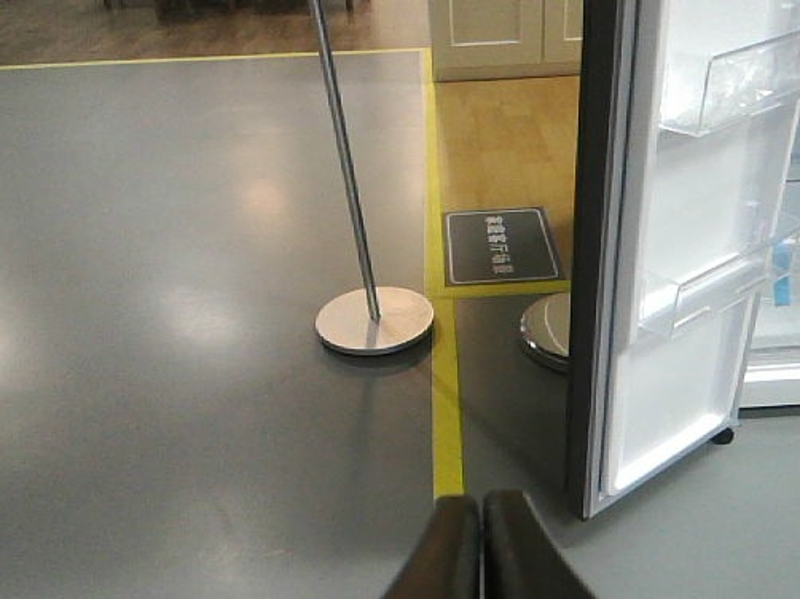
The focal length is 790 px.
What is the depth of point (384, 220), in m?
2.329
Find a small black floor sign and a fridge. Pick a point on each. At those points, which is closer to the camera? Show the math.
Small black floor sign: pixel (494, 246), depth ≈ 215.3 cm
Fridge: pixel (725, 206), depth ≈ 108.4 cm
Depths: 108.4 < 215.3
Closer to the camera: fridge
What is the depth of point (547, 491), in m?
1.369
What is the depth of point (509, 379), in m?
1.640
